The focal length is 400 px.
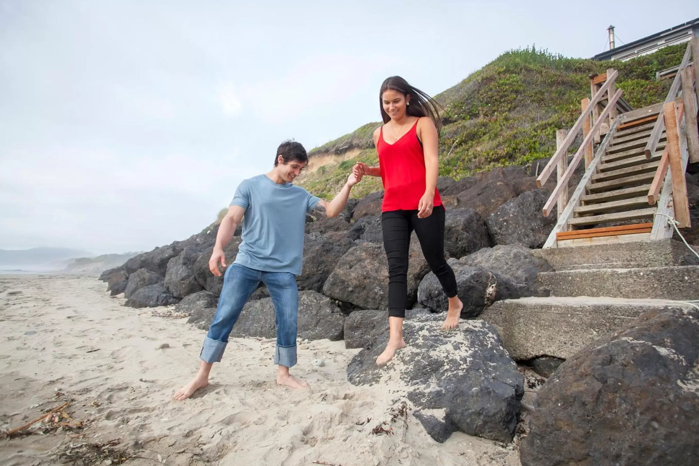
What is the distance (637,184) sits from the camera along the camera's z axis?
6.16 metres

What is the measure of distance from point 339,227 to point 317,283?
3.48 metres

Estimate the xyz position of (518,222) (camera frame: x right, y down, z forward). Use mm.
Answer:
(2396, -153, 5668)

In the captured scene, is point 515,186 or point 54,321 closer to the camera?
point 54,321

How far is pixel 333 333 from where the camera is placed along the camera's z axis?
14.4ft

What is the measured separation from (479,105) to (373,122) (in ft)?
34.7

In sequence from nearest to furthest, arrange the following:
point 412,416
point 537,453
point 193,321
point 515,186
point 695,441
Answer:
point 695,441, point 537,453, point 412,416, point 193,321, point 515,186

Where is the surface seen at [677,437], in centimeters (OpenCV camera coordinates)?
(119, 74, 145)

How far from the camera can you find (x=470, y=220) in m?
5.68

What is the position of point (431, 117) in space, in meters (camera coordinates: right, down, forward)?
(0.58, -0.82, 2.82)

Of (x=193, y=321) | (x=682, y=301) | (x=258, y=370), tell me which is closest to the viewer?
(x=682, y=301)

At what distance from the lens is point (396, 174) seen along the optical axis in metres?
2.69

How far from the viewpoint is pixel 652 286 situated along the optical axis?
297 cm

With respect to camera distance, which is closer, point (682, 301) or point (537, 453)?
point (537, 453)

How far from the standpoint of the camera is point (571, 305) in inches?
110

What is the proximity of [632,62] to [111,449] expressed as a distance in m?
20.5

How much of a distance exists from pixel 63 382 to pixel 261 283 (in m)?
3.14

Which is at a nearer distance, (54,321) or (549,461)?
(549,461)

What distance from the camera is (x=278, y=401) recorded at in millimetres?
2444

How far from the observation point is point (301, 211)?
2900 mm

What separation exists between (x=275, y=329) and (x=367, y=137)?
64.5ft

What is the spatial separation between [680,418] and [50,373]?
3.83m

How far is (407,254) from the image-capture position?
105 inches
